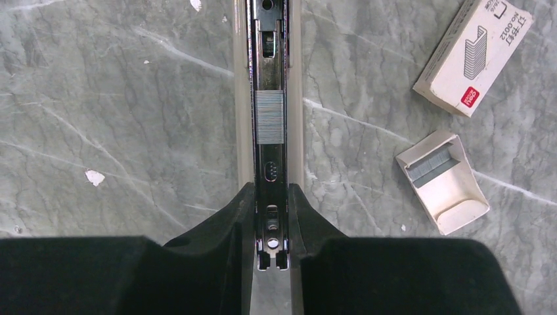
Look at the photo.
end effector lateral offset to the cardboard box located at (490, 25) - 10.3 cm right
fingertip approach distance the cardboard box located at (490, 25) - 5.0 cm
